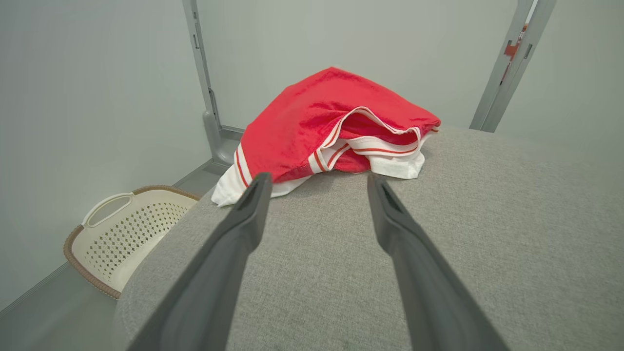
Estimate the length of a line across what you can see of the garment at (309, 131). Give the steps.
Real size ~ 26.0 cm
Edge pixels: (239, 142), (433, 114)
Size in the image = sqrt((433 - 239)**2 + (142 - 114)**2) = 196 px
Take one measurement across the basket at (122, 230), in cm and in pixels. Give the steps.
Real size ~ 25.7 cm
Edge pixels: (84, 278), (160, 185)
Size in the image = sqrt((160 - 84)**2 + (278 - 185)**2) = 120 px
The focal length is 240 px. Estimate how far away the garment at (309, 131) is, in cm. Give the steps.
Depth = focal length * real size / size in the image = 240 * 26.0 / 196 = 31.8 cm
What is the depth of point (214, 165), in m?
0.832
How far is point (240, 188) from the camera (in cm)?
27.1
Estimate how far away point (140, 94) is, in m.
0.551
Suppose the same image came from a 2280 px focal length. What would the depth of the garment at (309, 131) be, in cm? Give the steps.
Depth = focal length * real size / size in the image = 2280 * 26.0 / 196 = 302.4 cm
